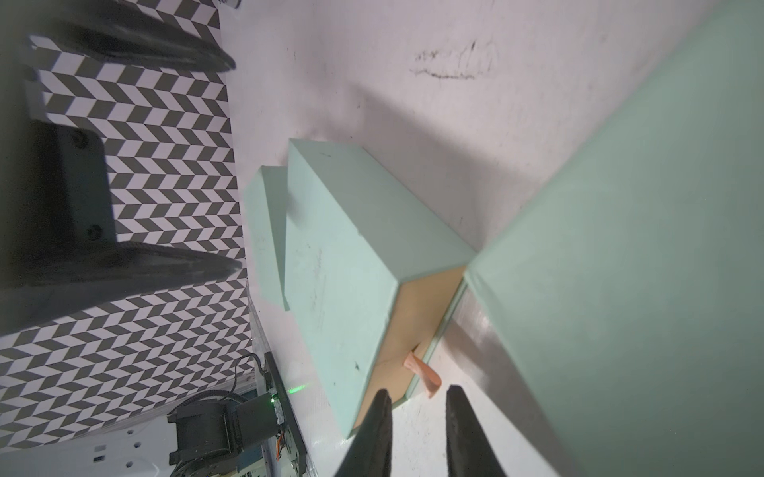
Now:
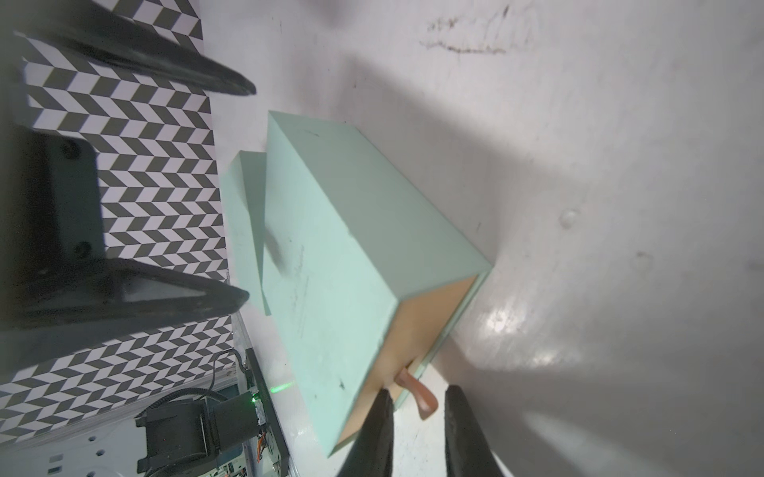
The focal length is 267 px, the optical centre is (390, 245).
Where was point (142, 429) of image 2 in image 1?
[173, 425]
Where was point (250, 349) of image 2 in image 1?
[268, 353]
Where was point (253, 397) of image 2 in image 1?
[272, 398]
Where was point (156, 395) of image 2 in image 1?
[182, 399]
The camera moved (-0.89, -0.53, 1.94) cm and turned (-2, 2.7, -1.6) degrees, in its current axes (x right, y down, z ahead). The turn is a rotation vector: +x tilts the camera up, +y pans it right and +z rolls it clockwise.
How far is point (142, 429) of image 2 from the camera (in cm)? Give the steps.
Same point in image 1: (173, 425)
Lens distortion: small, but non-square pixels can throw off triangulation
Depth by eye ≈ 34.2 cm
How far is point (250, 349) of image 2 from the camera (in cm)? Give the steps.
Same point in image 1: (268, 353)
Lens distortion: small
Without the rotation = (268, 353) rotated by (2, -2.7, 1.6) degrees = (251, 341)
Parallax in y = 341 - 349 = -8 px, too small to triangulate
Depth by eye ≈ 44.7 cm
